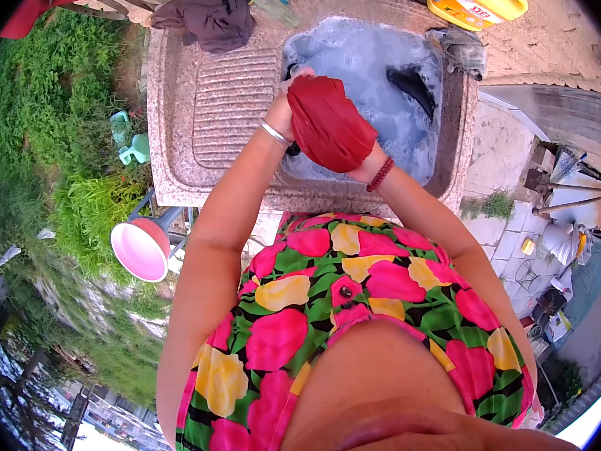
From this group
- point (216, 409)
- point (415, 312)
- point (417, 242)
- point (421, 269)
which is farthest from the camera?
point (417, 242)

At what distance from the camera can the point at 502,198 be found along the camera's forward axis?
1.281 meters

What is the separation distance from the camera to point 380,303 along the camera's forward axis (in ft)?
0.617

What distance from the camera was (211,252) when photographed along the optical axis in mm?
284

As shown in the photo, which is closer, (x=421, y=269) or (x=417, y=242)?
(x=421, y=269)

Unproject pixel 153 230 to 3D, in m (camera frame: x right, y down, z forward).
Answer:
(-0.693, 0.023, 0.944)

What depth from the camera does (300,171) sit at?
22.96 inches

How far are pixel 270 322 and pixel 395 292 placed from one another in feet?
0.380

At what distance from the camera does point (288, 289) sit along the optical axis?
20.4cm

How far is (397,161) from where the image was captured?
553 mm

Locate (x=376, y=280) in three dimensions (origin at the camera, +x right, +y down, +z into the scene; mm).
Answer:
(74, 53, 215)

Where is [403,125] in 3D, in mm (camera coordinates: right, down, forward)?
(263, -257, 519)

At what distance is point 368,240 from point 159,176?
0.496 metres

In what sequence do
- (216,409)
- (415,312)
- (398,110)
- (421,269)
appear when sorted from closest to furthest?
(216,409) → (415,312) → (421,269) → (398,110)

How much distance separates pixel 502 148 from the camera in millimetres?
1063

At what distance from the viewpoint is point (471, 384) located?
0.365ft

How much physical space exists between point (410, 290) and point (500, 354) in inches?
4.48

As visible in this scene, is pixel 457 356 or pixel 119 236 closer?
pixel 457 356

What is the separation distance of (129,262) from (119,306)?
182.2 centimetres

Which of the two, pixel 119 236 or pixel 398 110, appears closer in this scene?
pixel 398 110

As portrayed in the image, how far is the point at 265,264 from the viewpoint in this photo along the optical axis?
0.241m

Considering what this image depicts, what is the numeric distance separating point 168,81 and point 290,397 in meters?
0.607

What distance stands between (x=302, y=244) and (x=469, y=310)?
18.7 centimetres
